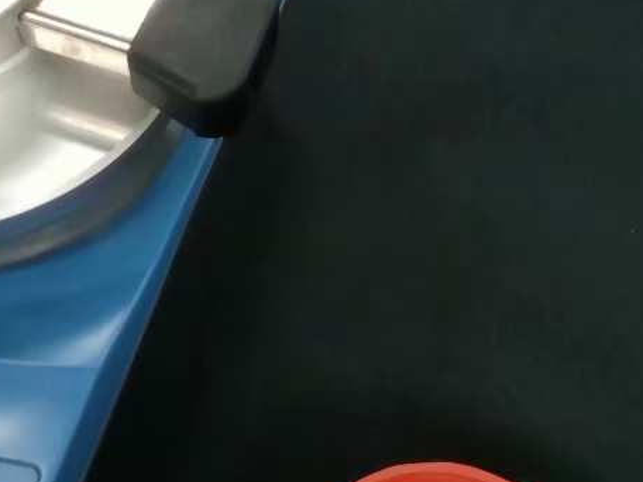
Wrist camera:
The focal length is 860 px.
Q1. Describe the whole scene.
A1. A shiny silver metal object with a thick black part sits over a glossy blue object at the left. Most of the rest of the view is a plain, dark surface. The curved edge of something red just shows at the bottom.

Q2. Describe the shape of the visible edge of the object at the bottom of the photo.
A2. Its visible edge is a smooth, rounded arc.

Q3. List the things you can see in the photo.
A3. A shiny metal pan-like object with a black handle-like part, a blue object beneath it, and the edge of a red object are on a black surface.

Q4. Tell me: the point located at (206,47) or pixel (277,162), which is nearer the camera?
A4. That's the point located at (206,47).

